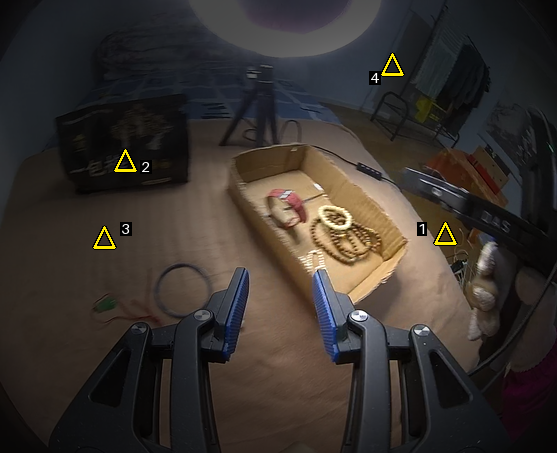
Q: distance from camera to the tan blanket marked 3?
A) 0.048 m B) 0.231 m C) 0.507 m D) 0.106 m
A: B
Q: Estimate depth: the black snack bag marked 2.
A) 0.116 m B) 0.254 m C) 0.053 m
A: B
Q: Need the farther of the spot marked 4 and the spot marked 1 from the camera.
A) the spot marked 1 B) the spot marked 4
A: B
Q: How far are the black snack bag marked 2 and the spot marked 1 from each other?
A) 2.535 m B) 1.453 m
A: B
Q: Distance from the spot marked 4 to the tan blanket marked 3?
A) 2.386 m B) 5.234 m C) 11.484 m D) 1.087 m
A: A
